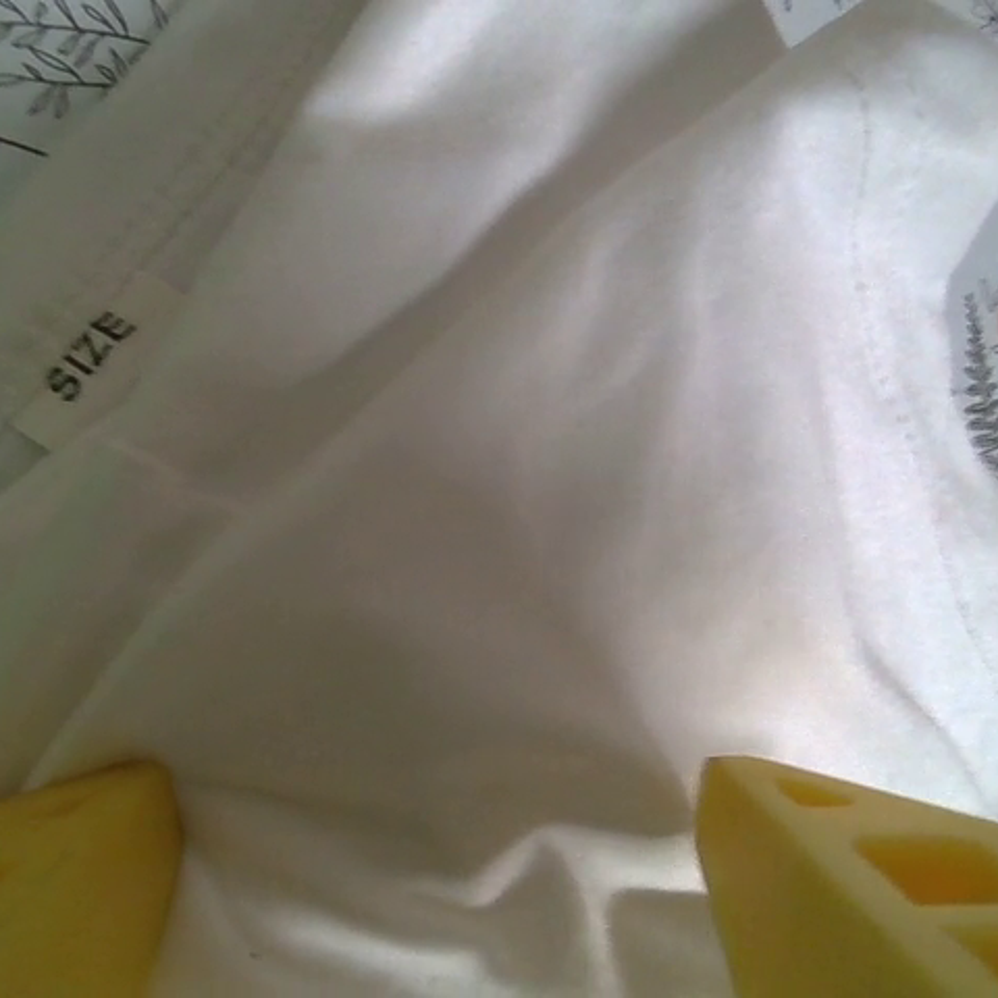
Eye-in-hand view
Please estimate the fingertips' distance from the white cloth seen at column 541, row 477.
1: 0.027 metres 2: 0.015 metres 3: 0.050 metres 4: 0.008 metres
3
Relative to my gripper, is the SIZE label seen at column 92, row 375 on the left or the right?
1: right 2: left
2
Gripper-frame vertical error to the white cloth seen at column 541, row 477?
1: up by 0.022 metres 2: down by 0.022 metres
1
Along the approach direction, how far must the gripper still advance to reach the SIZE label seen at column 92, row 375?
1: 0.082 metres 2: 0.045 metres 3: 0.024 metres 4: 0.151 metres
3
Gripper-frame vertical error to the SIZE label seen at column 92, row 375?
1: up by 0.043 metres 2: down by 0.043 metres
1
